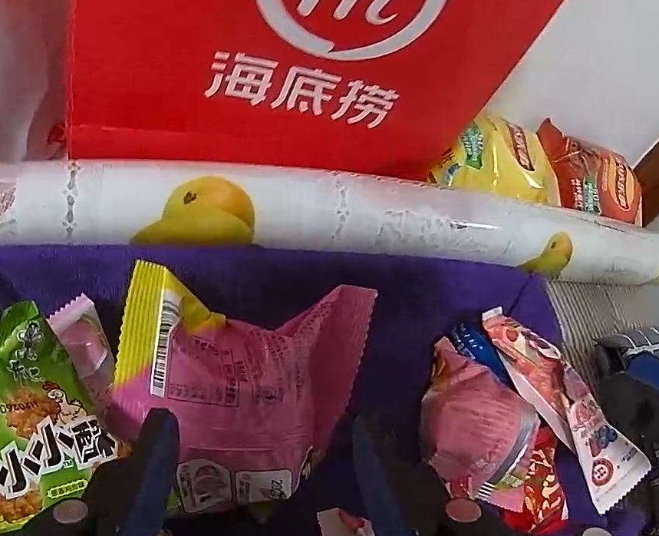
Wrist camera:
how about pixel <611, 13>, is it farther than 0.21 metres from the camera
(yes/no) yes
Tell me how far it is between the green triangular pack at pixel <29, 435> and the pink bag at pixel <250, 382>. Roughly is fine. 0.07 metres
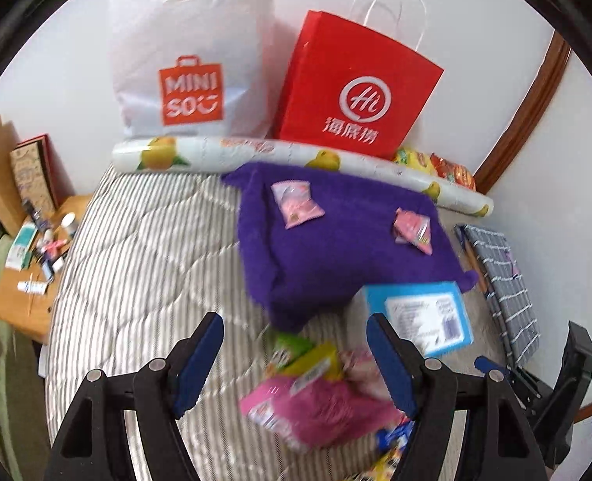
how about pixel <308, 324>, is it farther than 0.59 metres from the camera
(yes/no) no
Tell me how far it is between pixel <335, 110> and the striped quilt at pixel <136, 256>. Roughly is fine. 0.35 metres
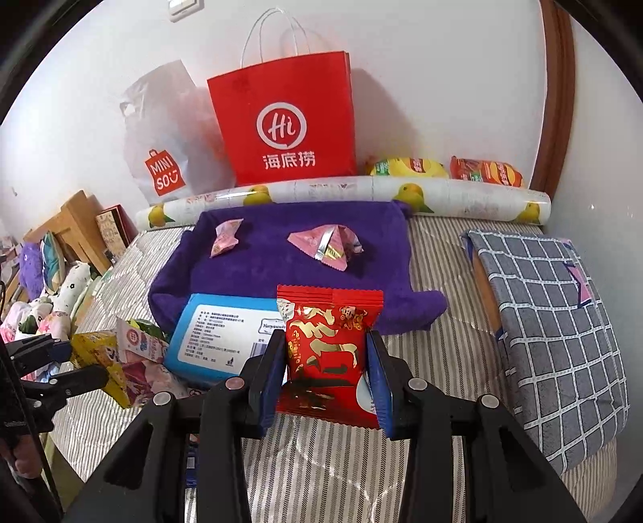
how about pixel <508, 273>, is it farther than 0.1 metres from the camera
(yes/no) yes
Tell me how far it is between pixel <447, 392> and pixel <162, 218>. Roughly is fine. 0.57 metres
